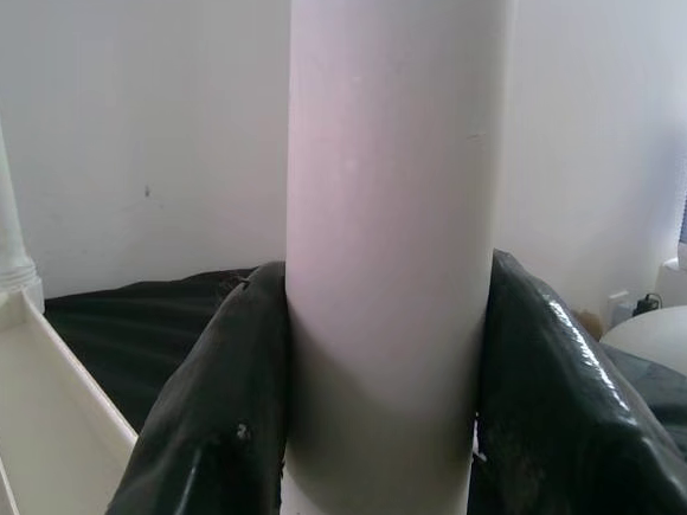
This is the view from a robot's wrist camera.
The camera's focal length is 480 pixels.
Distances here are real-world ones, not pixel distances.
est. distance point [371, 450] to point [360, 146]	4.5 centimetres
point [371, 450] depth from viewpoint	7.4 centimetres
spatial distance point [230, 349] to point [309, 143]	3.1 centimetres
